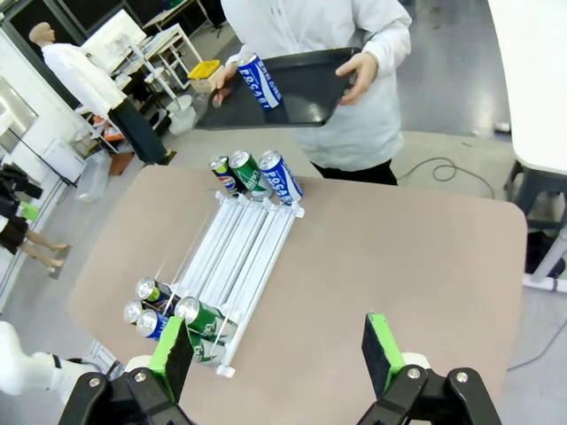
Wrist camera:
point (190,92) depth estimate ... 129.6 in
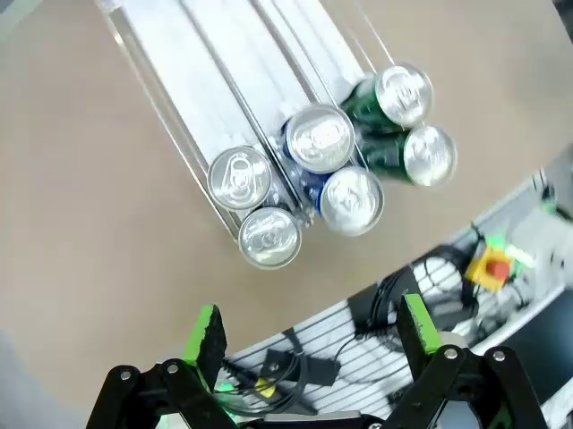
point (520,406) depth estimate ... 2.9 in
